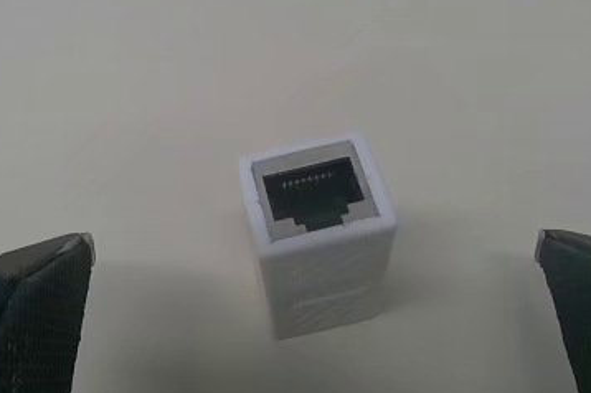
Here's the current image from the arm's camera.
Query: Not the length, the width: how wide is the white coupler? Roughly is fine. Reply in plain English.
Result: Around 20 mm, I'd say.
